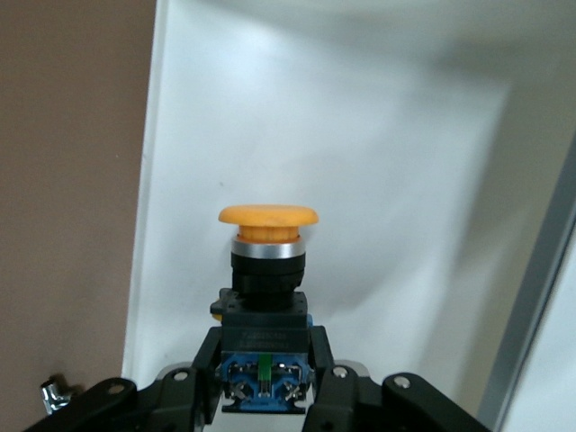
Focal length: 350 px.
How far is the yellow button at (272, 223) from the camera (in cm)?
12.8
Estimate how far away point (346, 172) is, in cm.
19.5
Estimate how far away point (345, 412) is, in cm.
9.0
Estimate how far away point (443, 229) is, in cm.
20.2
